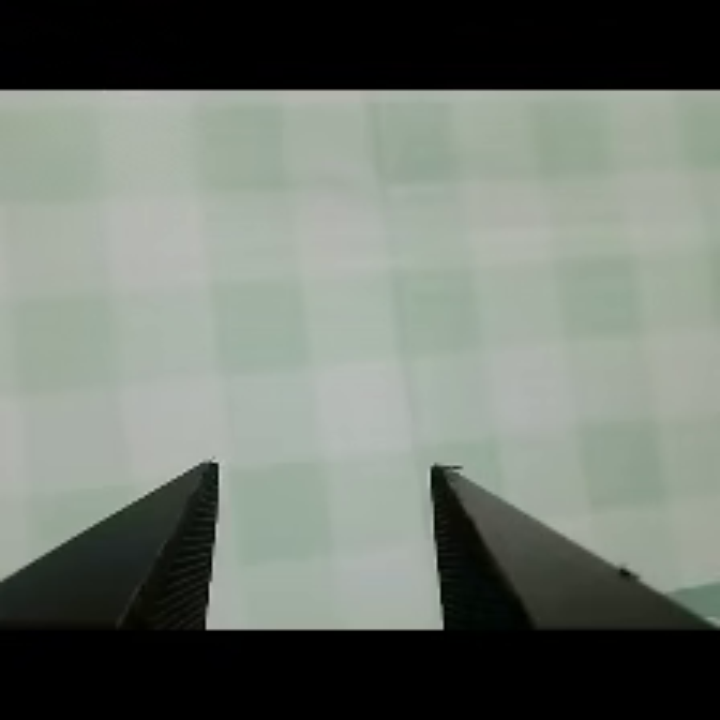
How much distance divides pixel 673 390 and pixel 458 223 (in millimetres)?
127

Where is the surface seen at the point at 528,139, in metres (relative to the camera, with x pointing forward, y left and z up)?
(0.362, -0.091, 0.109)

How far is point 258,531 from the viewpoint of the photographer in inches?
12.30

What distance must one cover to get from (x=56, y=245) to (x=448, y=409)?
0.581ft

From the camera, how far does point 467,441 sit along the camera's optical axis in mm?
335

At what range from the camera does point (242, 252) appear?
1.074 ft

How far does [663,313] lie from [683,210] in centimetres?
5.3

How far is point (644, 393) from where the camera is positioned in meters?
0.35

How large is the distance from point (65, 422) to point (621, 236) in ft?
0.86

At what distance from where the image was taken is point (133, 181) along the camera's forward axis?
323 mm

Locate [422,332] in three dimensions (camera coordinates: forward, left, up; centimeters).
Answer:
(33.8, -3.8, 1.7)

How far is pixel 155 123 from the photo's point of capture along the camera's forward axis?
1.078 ft

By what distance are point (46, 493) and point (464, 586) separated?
23.9 centimetres

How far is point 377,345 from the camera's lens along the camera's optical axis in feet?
1.09

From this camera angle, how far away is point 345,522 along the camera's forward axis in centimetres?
32.0

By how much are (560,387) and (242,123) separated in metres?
0.18

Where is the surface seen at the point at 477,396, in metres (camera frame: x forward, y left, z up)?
(0.339, -0.062, -0.011)

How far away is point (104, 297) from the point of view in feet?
1.03
